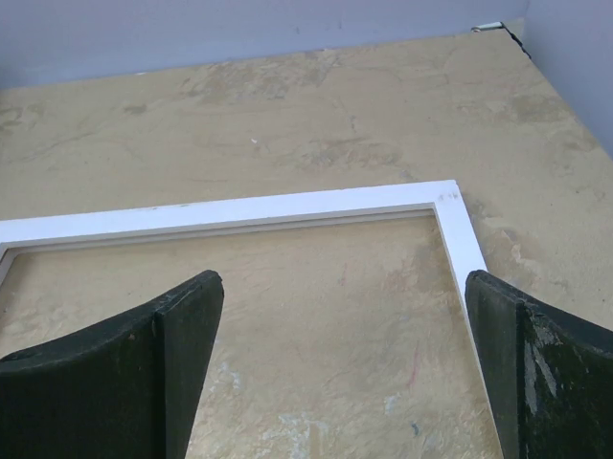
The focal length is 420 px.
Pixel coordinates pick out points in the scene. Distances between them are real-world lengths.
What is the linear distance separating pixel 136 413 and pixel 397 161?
11.14 inches

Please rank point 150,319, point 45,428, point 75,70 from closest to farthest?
point 45,428 < point 150,319 < point 75,70

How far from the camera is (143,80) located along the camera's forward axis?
1.493 feet

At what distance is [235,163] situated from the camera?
35.4 centimetres

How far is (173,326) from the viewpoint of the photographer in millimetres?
112

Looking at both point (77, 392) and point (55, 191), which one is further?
point (55, 191)

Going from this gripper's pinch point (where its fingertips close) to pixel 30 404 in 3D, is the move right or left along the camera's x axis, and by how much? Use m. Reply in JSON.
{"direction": "left", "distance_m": 0.053}

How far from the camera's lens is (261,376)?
238mm

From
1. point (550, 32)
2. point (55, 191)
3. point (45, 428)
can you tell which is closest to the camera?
point (45, 428)

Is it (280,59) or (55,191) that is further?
(280,59)

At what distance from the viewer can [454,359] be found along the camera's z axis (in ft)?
0.750

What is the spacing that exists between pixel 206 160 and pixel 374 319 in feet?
0.664

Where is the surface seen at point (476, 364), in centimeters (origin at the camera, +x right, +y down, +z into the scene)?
(9.6, 7.7, 22.5)

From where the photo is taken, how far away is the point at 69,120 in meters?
0.421

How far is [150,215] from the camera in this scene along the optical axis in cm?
31.3

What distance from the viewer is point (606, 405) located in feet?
0.210

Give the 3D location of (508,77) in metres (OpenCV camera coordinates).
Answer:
(0.199, -0.150, 0.394)

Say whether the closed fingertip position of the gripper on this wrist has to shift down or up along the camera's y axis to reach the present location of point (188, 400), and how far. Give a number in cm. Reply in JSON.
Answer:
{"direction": "down", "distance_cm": 3.1}

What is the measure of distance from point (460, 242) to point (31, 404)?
24.8 centimetres

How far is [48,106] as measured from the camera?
441mm

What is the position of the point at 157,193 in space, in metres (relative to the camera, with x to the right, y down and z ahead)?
(-0.117, -0.028, 0.342)

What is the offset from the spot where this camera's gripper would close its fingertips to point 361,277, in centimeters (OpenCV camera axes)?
(2.3, 1.4, 12.2)

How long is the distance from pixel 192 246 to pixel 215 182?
0.209 feet

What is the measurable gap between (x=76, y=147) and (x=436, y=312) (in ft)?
1.124

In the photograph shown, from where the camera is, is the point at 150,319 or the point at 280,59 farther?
the point at 280,59

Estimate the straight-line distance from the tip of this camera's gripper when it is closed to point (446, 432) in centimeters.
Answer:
11.9
